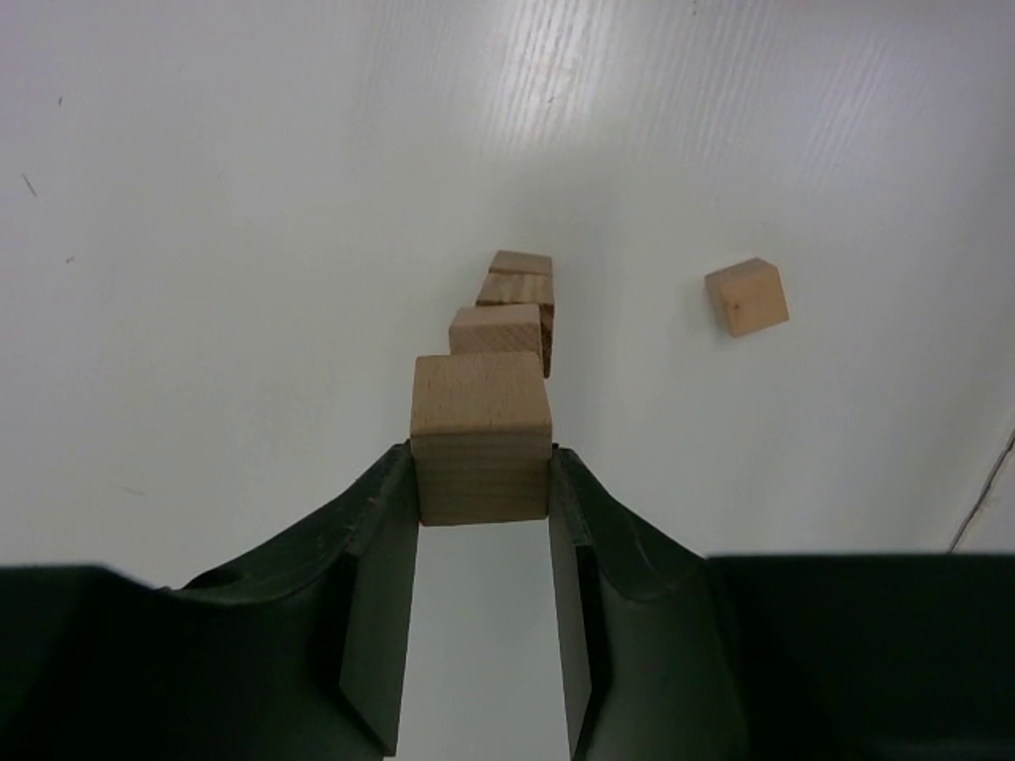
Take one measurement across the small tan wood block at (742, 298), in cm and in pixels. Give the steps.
True size ≈ 3.3 cm
Opposite edges: (714, 308), (780, 286)
Size in the image = √((780 - 714)² + (308 - 286)²) = 70 px
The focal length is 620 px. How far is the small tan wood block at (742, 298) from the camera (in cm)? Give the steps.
Distance = focal length · true size / size in the image = 620 · 3.3 / 70 = 29.2 cm
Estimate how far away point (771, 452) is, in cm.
37.1
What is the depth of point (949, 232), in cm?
32.5
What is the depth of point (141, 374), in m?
0.38
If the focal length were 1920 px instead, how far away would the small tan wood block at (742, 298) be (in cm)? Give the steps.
Distance = focal length · true size / size in the image = 1920 · 3.3 / 70 = 90.5 cm
